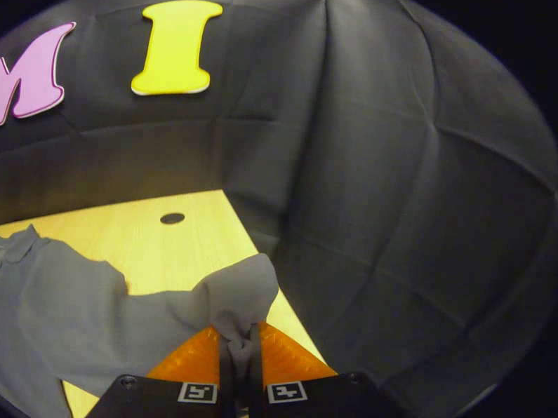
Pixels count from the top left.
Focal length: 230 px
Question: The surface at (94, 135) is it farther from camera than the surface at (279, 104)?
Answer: No

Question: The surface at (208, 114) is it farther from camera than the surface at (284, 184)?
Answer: No

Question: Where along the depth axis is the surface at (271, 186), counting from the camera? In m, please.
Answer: ~0.640 m

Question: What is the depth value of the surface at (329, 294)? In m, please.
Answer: ~0.564 m

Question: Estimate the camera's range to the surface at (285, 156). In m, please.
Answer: ~0.606 m

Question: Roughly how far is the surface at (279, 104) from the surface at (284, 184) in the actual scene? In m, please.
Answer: ~0.252 m

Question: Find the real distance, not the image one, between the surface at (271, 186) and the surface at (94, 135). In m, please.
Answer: ~0.493 m

